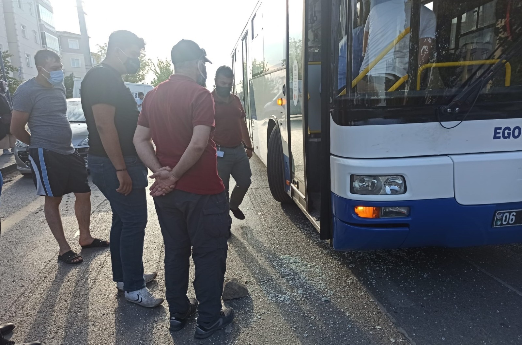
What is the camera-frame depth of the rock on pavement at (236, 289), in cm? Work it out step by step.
Opposite edges: (222, 291), (248, 291)
Physical size across the line of sight ≈ 21.1 cm
Size in pixels = 248 − 222 = 26 px
Focal length ≈ 370 px
Distance from the camera = focal length × physical size ÷ size in pixels = 370 × 21.1 ÷ 26 = 300.3 cm
